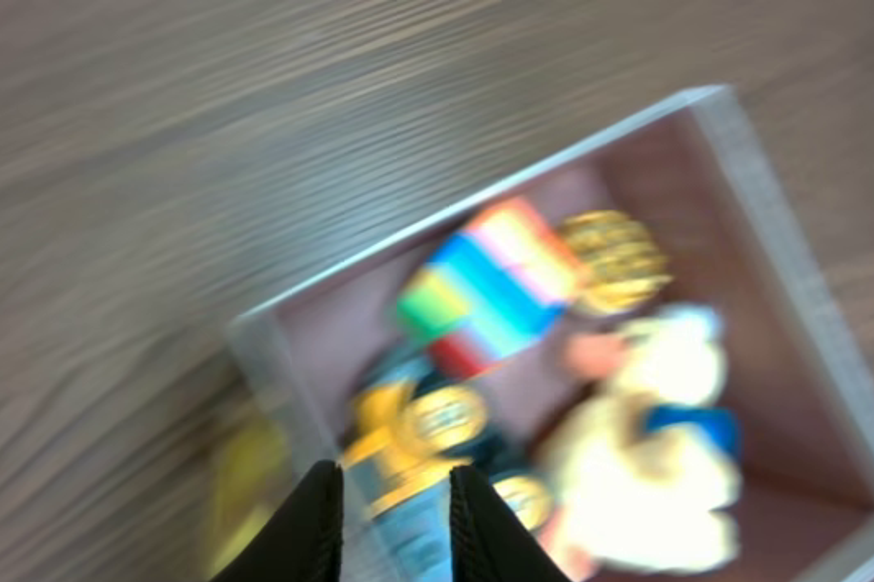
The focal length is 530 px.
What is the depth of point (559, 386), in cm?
27.7
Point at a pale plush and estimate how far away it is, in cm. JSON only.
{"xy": [643, 484], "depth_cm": 22.0}
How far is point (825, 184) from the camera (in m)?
0.317
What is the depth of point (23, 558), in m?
0.229
